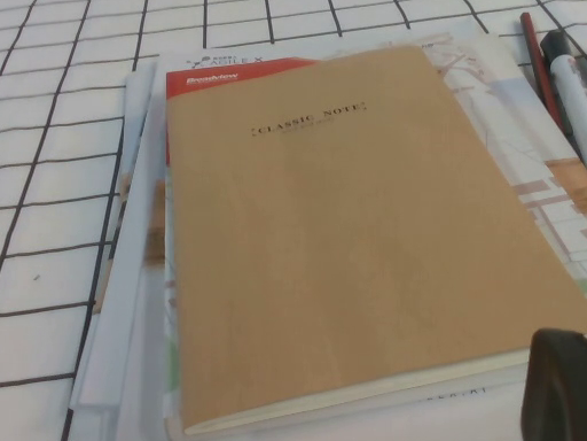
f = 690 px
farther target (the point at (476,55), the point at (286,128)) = point at (476,55)
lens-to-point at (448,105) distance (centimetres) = 33.5
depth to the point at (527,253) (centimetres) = 25.6
